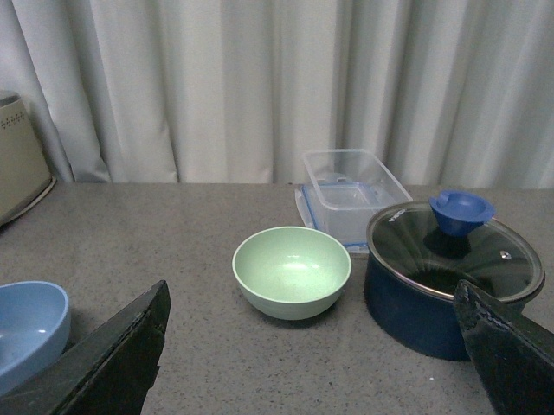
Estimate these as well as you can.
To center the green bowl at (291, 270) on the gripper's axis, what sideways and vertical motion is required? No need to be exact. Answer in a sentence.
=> The in-plane displacement from the gripper axis to the green bowl at (291, 270) amounts to 1 cm right and 22 cm down.
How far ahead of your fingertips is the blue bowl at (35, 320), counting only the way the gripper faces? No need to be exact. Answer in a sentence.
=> The approach-axis offset between the TCP and the blue bowl at (35, 320) is 19 cm.
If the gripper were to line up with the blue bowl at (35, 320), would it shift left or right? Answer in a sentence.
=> The blue bowl at (35, 320) is positioned to the gripper's left.
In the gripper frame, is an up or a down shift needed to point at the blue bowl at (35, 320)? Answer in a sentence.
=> To aim directly at the blue bowl at (35, 320), the end effector must shift, in its own frame, down.
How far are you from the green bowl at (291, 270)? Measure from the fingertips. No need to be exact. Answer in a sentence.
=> From the end effector fingertips to the green bowl at (291, 270) it is 36 cm.
